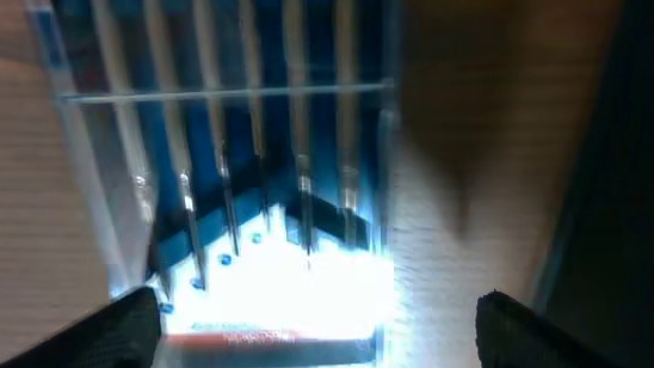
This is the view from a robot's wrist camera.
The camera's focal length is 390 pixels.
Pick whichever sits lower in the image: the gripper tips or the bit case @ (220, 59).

The gripper tips

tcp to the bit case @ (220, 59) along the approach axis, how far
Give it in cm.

About 1.9 cm

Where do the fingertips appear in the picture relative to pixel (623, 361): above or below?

Above

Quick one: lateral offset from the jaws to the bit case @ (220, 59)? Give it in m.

Left: 0.022 m

